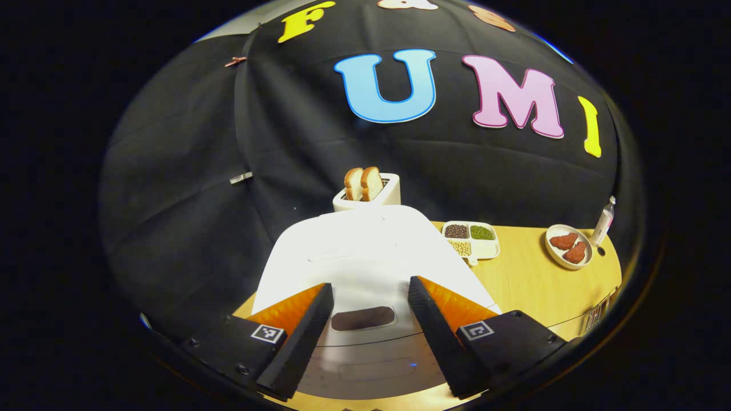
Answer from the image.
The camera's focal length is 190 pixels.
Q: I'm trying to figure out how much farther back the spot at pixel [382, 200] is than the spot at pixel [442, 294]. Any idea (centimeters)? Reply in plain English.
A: Depth-wise, the spot at pixel [382, 200] exceeds the spot at pixel [442, 294] by 28.9 cm.
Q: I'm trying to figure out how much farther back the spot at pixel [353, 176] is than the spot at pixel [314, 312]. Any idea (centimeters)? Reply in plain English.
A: Depth-wise, the spot at pixel [353, 176] exceeds the spot at pixel [314, 312] by 31.0 cm.
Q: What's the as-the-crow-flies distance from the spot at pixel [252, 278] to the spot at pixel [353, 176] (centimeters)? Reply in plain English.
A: The real-world distance between the spot at pixel [252, 278] and the spot at pixel [353, 176] is approximately 77.3 cm.
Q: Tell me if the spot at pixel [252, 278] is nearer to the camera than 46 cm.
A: No
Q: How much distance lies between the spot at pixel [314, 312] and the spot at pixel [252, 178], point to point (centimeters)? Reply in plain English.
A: The Euclidean distance from the spot at pixel [314, 312] to the spot at pixel [252, 178] measures 80.1 cm.
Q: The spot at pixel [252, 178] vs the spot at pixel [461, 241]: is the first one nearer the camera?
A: No
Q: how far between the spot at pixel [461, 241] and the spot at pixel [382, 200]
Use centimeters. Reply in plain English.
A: The actual distance between the spot at pixel [461, 241] and the spot at pixel [382, 200] is close to 24.2 cm.
